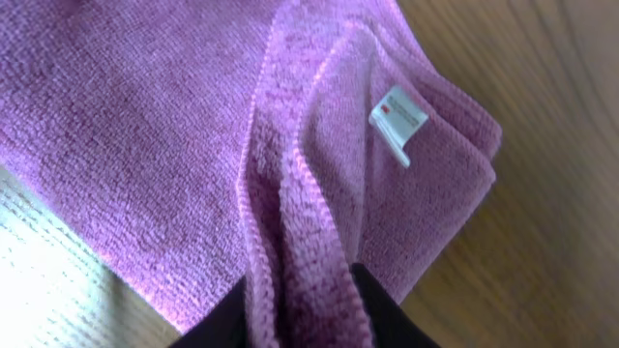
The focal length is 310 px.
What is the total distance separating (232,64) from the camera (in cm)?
12.1

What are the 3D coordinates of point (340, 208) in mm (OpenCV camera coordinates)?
(13, 14, 121)

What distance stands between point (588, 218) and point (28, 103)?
27.2 centimetres

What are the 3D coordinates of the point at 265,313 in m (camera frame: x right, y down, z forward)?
(-0.009, 0.032, 0.071)

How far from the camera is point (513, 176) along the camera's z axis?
170 mm

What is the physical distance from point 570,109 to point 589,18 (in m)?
0.054

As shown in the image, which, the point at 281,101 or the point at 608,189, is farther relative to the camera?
the point at 608,189

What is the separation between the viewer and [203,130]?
11.7 cm

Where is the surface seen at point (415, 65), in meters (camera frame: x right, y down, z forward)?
(0.048, -0.048, 0.139)

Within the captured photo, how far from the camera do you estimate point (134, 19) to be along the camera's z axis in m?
0.110

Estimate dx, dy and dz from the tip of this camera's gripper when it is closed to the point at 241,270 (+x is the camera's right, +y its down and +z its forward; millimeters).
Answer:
(-24, 1, 21)

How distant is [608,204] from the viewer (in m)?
0.188

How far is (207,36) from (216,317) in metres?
0.101

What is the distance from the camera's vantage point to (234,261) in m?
0.116

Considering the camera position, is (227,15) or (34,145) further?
(227,15)

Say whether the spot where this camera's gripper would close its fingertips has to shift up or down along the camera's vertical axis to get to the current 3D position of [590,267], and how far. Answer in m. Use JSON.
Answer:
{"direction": "down", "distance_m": 0.022}

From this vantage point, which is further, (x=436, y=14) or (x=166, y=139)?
(x=436, y=14)

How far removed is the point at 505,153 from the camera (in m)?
0.169

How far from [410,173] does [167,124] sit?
0.100 meters

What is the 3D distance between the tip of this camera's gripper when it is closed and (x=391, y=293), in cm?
5.6

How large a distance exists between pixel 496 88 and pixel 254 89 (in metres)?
0.130

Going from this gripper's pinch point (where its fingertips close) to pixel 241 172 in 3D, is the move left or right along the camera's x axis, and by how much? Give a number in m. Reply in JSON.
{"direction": "left", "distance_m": 0.024}

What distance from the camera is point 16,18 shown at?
0.097 meters

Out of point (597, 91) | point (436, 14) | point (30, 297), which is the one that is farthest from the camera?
point (597, 91)

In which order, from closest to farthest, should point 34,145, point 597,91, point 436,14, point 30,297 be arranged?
point 34,145
point 30,297
point 436,14
point 597,91

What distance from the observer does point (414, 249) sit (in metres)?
0.136
